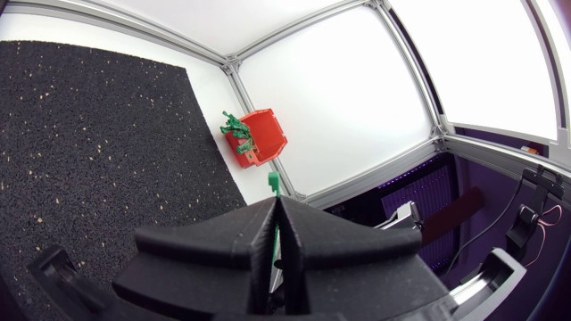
- Under 2000 millimeters from the camera, the red box at (263, 134)?
= yes
- Next, the distance between the point at (116, 89) and the red box at (263, 134). Give it in millimeters. Digits only.
= 549
- ok so the point at (116, 89) and the point at (352, 214), which one is further away from the camera in this shot
= point at (352, 214)
- Work out whether the point at (246, 111) or the point at (164, 147) is the more distant one.
= point at (246, 111)
- Which is closer to where the photo was taken from, the point at (339, 153) or the point at (129, 27)?
= point at (129, 27)
